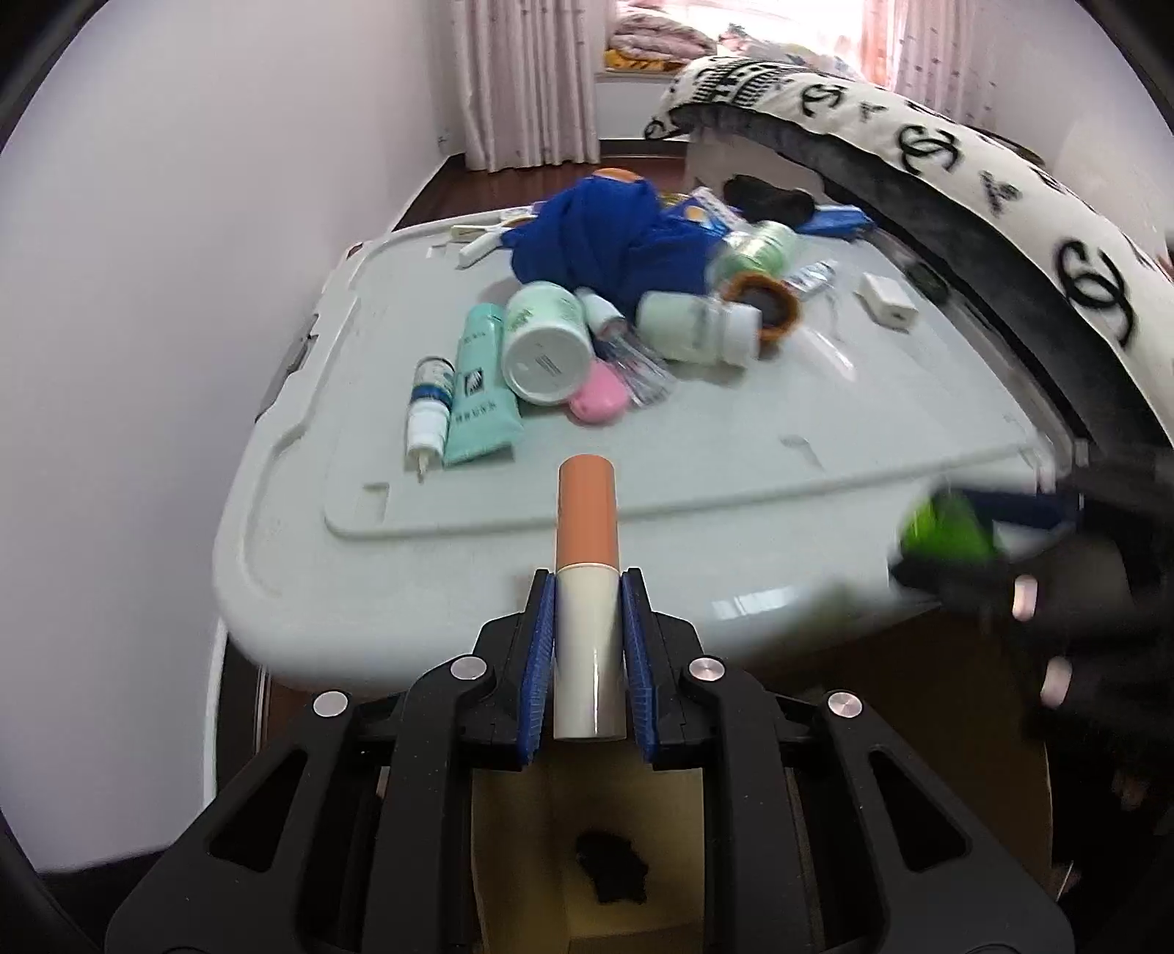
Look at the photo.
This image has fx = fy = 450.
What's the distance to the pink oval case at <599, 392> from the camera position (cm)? 23.7 cm
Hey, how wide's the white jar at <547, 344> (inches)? 1.7 in
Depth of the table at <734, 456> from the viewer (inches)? 8.8 in
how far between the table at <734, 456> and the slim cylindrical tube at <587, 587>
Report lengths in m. 0.139 m
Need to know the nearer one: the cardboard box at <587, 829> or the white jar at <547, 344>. the white jar
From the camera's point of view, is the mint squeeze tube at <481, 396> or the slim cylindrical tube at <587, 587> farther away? the mint squeeze tube
